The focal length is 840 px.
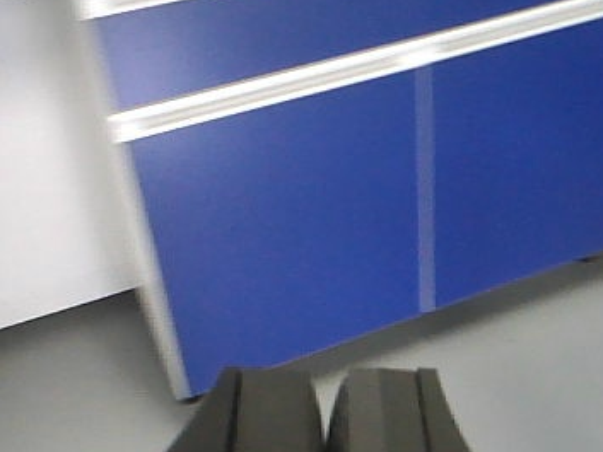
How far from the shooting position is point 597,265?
1.477 m

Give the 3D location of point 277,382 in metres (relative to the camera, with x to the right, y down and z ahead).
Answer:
(-0.003, 0.022, 0.116)

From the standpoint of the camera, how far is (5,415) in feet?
4.377

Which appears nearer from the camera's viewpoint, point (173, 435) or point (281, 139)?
point (281, 139)

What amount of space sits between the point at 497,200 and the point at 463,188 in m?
0.069

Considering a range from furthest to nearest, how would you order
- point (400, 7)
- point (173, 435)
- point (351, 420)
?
point (173, 435), point (400, 7), point (351, 420)

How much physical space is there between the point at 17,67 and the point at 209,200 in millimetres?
352

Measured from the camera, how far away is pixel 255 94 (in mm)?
972

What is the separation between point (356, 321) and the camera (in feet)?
4.051

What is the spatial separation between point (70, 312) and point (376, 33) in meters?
0.808

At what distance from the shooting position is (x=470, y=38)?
1.031m

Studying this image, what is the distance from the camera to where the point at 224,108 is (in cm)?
97.0

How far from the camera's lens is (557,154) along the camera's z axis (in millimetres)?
1195

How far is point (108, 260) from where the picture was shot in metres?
1.407

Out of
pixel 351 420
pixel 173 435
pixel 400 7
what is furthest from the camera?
pixel 173 435

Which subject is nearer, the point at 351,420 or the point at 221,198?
the point at 351,420

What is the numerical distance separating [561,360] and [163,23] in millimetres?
809

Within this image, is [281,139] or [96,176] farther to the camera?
[96,176]

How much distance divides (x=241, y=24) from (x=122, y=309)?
720mm

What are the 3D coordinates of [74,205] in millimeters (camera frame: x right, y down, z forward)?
(-350, -32, 1319)

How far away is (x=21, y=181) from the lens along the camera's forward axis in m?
1.261

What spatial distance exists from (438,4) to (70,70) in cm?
51.0

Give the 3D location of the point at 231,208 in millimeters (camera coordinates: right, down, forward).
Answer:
(-87, -21, 1051)
